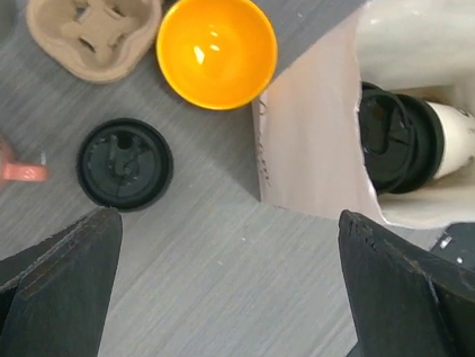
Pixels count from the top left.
On the image's horizontal axis, does the pink handle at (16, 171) fall left or right of the small orange bowl at (216, 37)?
a: right
b: left
b
Is the pink handle down or up from the small orange bowl at (216, 37), going by the image?
a: down
b: up
a
With fingers that open to 6 cm, is the small orange bowl at (216, 37) narrow enough for the gripper to close around it?
a: Yes
b: No
b
